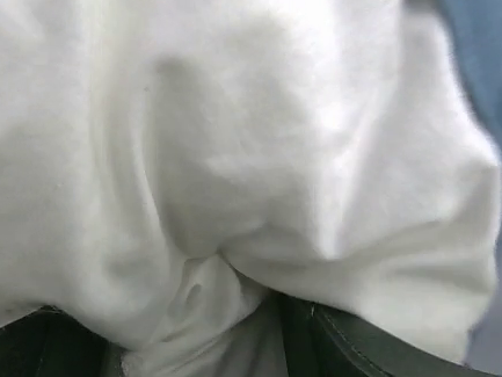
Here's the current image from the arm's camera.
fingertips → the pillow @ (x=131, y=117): 3 in
